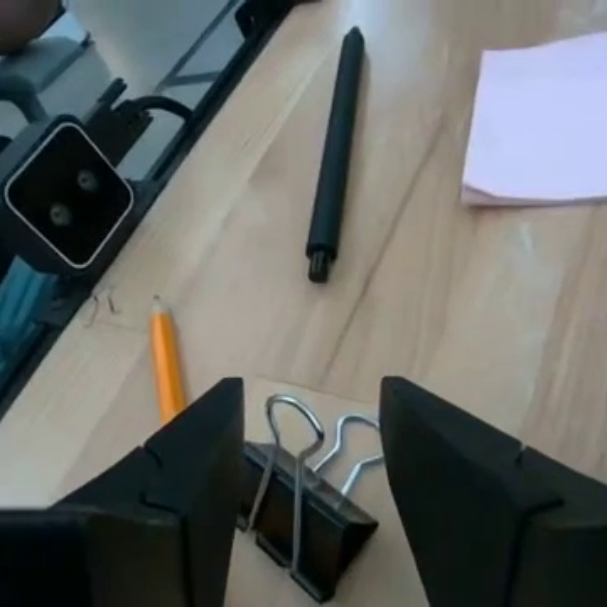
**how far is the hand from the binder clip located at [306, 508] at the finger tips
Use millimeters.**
28 mm

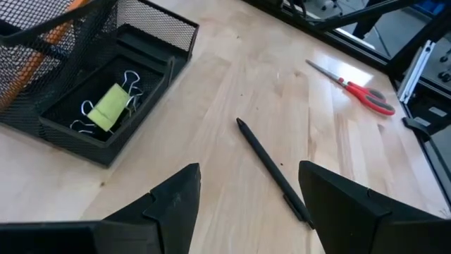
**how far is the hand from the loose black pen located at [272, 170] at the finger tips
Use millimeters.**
144 mm

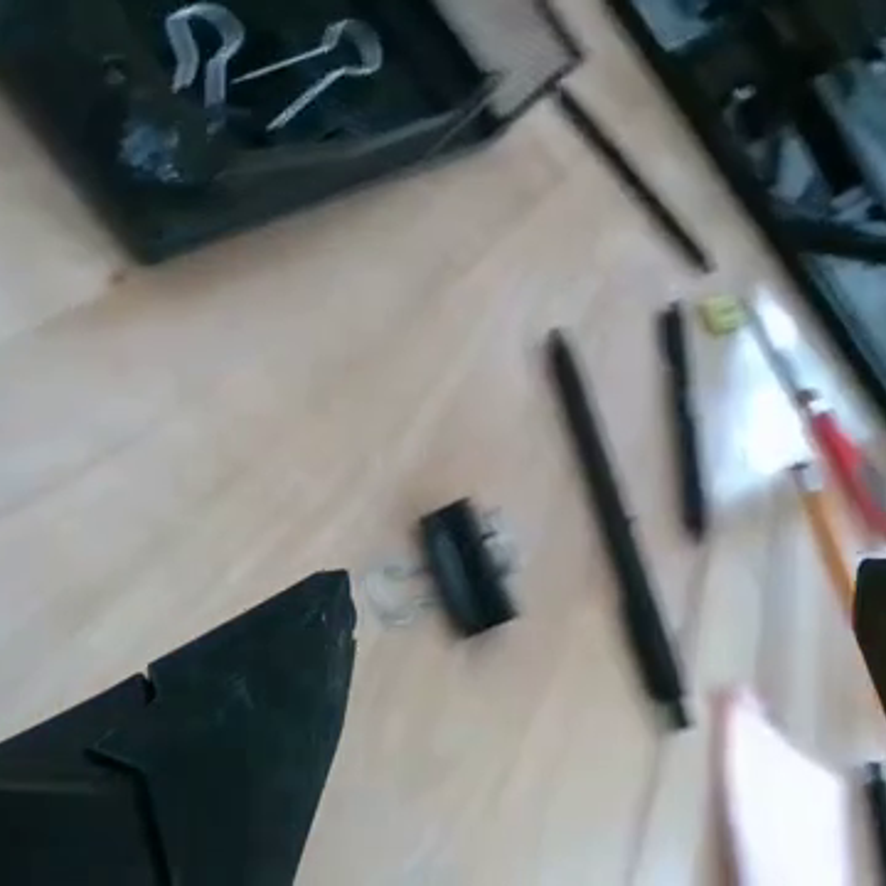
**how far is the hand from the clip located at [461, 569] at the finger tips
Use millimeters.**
92 mm

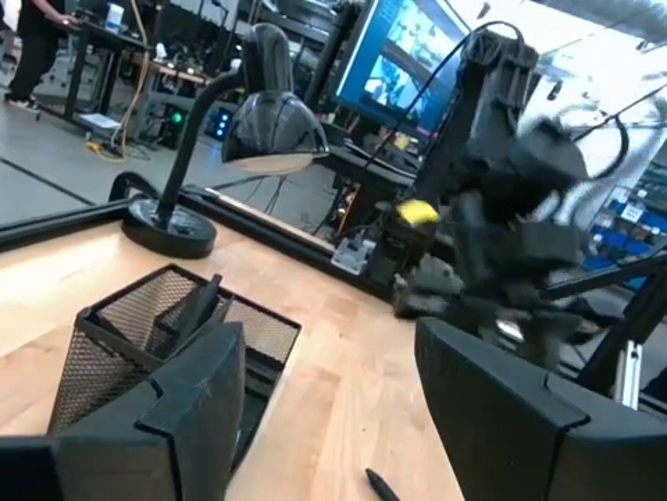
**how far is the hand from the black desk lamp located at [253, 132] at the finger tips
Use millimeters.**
423 mm

